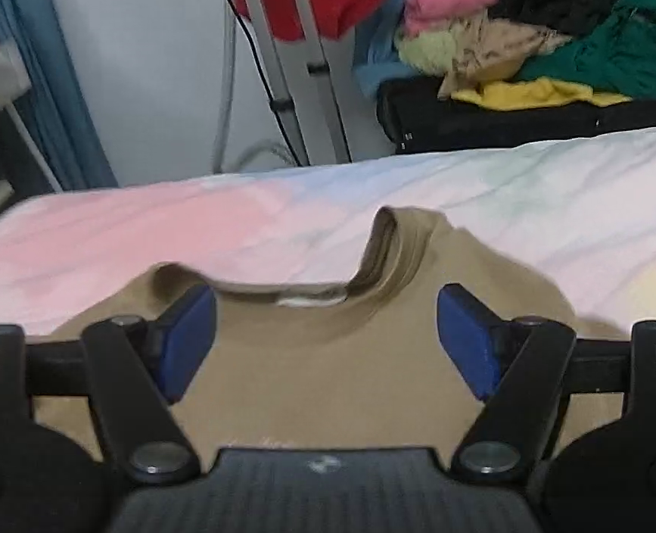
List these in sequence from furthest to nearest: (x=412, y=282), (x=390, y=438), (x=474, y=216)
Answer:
(x=474, y=216), (x=412, y=282), (x=390, y=438)

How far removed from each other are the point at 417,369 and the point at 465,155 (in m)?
0.287

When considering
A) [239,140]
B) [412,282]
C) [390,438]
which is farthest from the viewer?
[239,140]

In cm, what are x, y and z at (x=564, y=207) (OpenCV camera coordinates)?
(20.1, -4.5, 44.9)

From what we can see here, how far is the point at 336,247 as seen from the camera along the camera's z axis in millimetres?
478

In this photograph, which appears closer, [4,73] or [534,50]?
[534,50]

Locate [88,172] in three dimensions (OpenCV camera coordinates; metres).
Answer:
(-0.863, -0.314, 1.873)

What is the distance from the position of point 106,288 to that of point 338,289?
226mm

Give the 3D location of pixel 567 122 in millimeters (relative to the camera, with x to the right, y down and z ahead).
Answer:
(437, -249, 933)

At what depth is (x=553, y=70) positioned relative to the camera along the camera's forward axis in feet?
3.222

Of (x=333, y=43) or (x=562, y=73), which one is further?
(x=333, y=43)

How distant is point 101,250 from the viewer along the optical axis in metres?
0.540

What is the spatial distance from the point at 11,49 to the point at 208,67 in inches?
26.08

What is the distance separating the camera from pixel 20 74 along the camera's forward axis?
1529 mm

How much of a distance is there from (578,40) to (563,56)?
62 millimetres

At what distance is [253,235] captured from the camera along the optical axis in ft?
1.690

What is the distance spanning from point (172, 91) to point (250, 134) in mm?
293

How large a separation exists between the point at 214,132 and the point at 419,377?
1.570m

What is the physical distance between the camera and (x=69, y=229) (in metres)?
0.585

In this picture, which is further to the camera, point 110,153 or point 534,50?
point 110,153

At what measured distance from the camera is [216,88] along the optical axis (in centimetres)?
166.0

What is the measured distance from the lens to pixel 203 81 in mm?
1657

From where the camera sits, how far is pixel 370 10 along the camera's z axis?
44.73 inches
